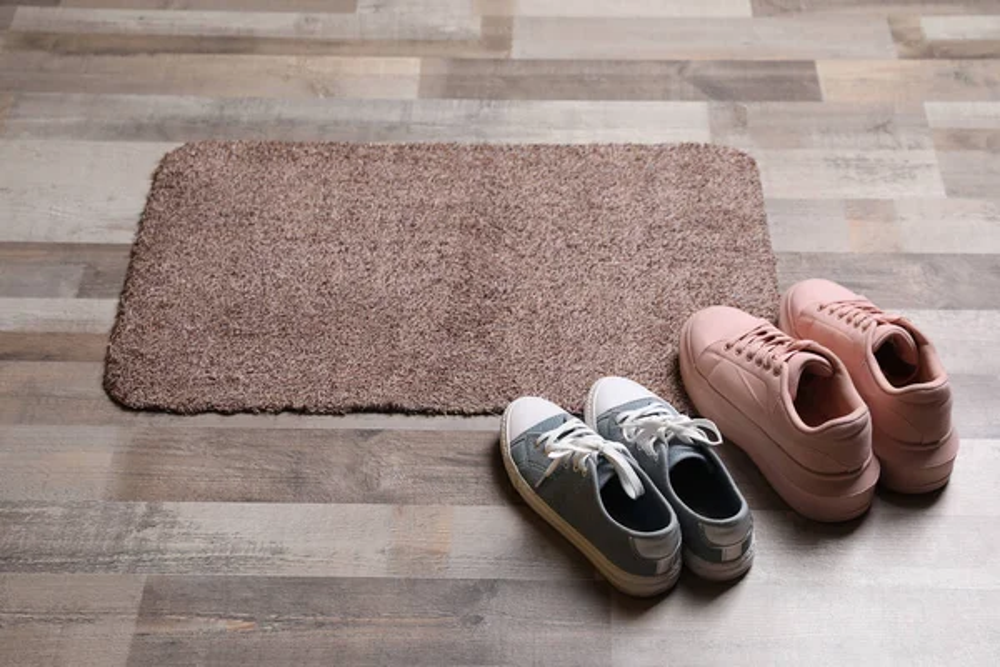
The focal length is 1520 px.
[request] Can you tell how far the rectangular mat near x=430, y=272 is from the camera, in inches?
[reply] Roughly 66.0 in from the viewpoint.
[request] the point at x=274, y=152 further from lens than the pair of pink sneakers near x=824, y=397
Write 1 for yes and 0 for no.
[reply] 1
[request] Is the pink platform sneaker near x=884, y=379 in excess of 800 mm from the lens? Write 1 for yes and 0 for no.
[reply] 1
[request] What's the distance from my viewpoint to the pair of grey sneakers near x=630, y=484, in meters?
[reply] I'd estimate 1.441 m.
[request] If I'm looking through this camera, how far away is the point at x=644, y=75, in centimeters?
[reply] Roughly 187.9 cm from the viewpoint.
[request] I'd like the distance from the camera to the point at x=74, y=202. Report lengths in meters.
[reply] Roughly 1.748 m from the viewpoint.
